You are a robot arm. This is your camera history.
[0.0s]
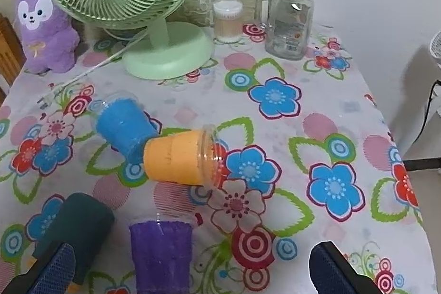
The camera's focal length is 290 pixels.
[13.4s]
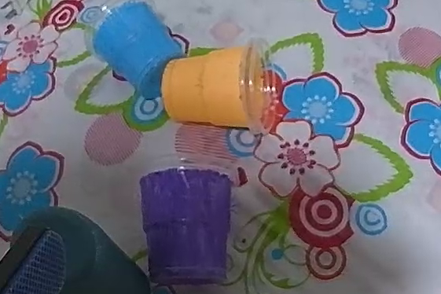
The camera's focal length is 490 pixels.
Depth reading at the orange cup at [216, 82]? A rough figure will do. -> 37 centimeters.
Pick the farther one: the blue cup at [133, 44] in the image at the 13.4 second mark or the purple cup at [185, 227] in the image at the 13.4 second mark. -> The blue cup.
